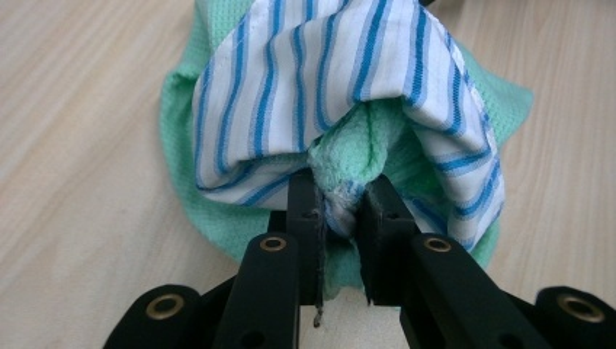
**Could you estimate how far the green cloth @ (349, 156) is from the camera?
A. 0.024 meters
B. 0.088 meters
C. 0.058 meters
D. 0.037 meters**
B. 0.088 meters

**Find which of the striped cloth @ (320, 80) and pixel (284, 336) lies farther from the camera.
A. the striped cloth @ (320, 80)
B. pixel (284, 336)**
A. the striped cloth @ (320, 80)

**So which is further, pixel (381, 39) or pixel (523, 63)?
A. pixel (523, 63)
B. pixel (381, 39)**
A. pixel (523, 63)

**If you stretched a string from the striped cloth @ (320, 80) straight to pixel (523, 63), how long would it be?
A. 0.327 meters
B. 0.590 meters
C. 0.181 meters**
C. 0.181 meters

**depth from camera for pixel (326, 58)
A. 0.080 meters
B. 0.057 meters
C. 0.040 meters**
A. 0.080 meters

**What distance separates pixel (422, 173) from the camera?
A. 0.204 meters
B. 0.103 meters
C. 0.052 meters**
B. 0.103 meters

**Depth reading at pixel (548, 261)?
A. 0.158 meters
B. 0.240 meters
C. 0.363 meters**
A. 0.158 meters

